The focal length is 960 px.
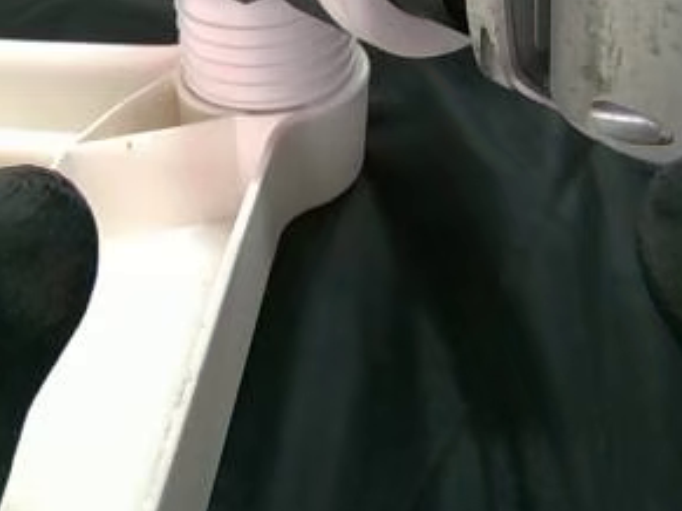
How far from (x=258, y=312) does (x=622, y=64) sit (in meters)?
0.122

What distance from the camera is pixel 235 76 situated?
24.5 cm

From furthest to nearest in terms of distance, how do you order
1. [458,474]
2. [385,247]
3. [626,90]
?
[385,247] → [458,474] → [626,90]

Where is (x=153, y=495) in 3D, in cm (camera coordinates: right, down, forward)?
(-3.1, 4.0, 16.3)

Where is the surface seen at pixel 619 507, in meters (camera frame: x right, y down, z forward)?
(0.054, 0.048, 0.195)

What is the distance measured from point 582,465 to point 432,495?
1.23 inches

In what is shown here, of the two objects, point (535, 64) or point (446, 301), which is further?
point (446, 301)

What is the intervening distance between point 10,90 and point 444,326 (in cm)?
14.3

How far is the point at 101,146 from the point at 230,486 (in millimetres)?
96

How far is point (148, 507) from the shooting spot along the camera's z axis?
0.530 feet

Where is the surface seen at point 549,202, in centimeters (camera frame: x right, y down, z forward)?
(5.7, -1.5, 26.5)

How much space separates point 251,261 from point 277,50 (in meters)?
0.057

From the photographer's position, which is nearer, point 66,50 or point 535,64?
point 535,64

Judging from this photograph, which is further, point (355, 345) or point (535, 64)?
point (355, 345)

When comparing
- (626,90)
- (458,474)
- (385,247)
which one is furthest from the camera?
(385,247)

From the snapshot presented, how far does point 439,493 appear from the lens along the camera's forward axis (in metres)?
0.196

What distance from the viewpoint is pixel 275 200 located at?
247mm

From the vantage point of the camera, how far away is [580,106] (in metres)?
0.146

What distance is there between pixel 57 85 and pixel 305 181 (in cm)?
7.9

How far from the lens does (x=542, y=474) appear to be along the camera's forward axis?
7.84 inches

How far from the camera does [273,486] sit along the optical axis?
7.81 inches

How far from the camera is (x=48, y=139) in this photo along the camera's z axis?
275 millimetres

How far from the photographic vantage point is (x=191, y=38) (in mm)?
247
